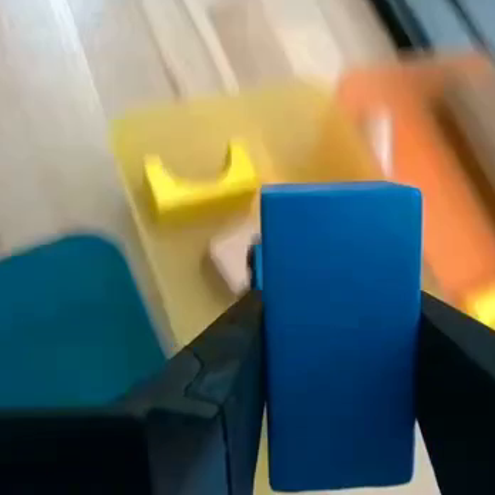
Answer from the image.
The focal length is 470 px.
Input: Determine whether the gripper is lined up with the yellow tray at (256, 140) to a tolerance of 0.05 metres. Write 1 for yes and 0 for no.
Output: 1
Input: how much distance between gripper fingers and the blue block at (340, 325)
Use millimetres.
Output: 23 millimetres.
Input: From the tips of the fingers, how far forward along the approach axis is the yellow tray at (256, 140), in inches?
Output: 8.1 inches.
